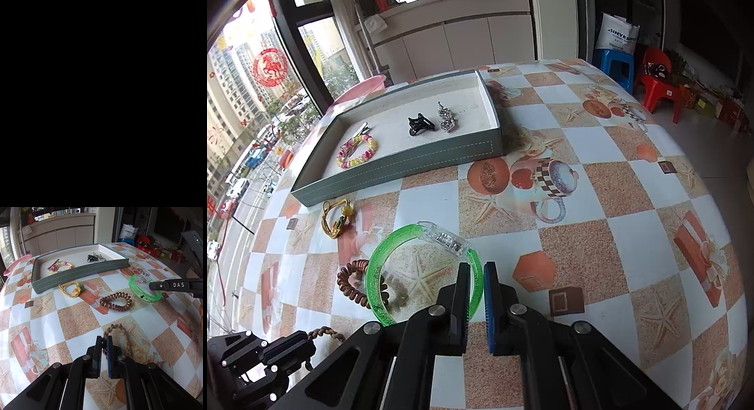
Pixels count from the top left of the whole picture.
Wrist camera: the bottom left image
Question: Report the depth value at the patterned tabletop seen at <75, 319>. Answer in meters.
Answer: 0.166 m

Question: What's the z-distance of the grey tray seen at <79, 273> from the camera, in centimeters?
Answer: 22.7 cm

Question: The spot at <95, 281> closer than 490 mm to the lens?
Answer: Yes

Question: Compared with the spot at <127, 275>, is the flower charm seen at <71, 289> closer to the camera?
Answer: Yes

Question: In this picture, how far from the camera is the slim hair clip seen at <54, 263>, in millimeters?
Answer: 275 mm

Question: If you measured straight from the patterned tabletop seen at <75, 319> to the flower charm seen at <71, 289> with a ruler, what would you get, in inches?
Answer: 3.3 in

